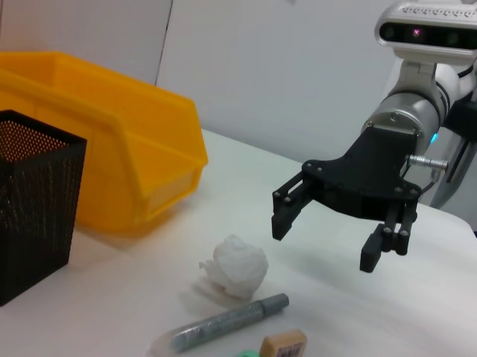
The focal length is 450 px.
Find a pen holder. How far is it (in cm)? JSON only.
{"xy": [42, 158], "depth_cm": 29.2}
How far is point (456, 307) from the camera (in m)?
0.48
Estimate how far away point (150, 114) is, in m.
0.51
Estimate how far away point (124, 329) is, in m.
0.32
